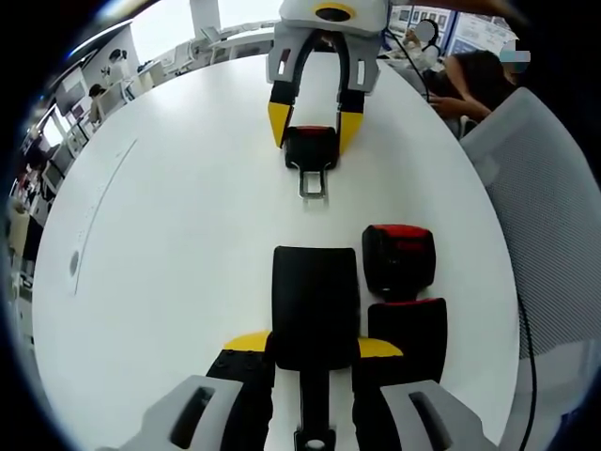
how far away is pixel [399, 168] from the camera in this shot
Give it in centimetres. 18.8 centimetres
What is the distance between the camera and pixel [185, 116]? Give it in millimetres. 239 millimetres
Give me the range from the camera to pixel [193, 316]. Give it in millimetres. 127 millimetres
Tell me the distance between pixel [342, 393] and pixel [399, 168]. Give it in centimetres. 21.3 centimetres
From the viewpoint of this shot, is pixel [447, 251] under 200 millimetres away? yes
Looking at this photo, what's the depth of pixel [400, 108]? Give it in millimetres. 247 millimetres
